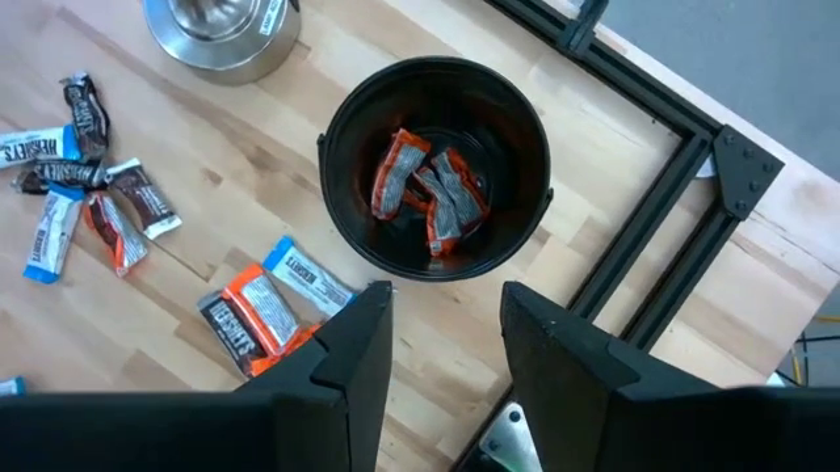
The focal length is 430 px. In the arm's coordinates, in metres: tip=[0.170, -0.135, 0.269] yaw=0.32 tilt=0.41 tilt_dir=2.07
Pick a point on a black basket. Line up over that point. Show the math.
Black basket: at (433, 171)
Where the gripper would land: (455, 274)
Error right in the picture: about -0.019 m
Error up in the picture: about 0.086 m
Picture right, in the arm's axes = (cos(yaw), sin(yaw)) = (cos(0.32), sin(0.32)) = (0.949, 0.315)
Picture up, in the arm's axes = (-sin(yaw), cos(yaw)) = (-0.315, 0.949)
Move = error right * picture right + error up * picture up = -0.019 * (0.949, 0.315) + 0.086 * (-0.315, 0.949) = (-0.045, 0.076) m
Target = tip + move = (0.170, -0.135) + (-0.045, 0.076) = (0.125, -0.059) m
Length of the move = sqrt((-0.045)^2 + 0.076^2) = 0.088 m
Already lined up (within 0.02 m)? 0.088 >= 0.02, so no
